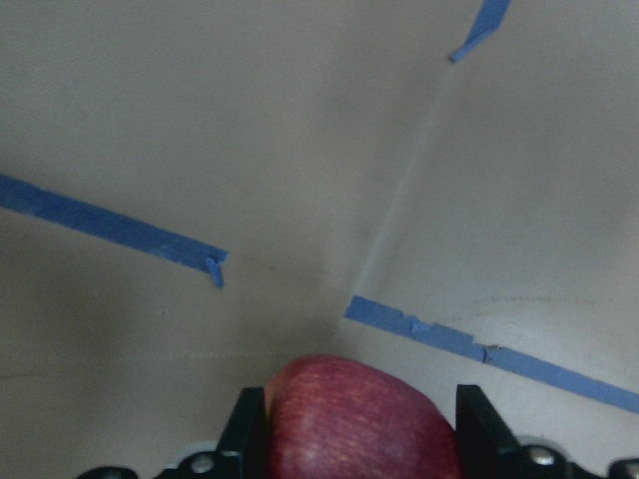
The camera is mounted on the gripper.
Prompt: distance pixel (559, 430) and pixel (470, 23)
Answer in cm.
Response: 18.2 cm.

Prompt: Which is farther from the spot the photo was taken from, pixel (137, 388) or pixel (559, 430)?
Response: Pixel (559, 430).

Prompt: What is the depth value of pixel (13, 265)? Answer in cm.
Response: 15.2 cm.

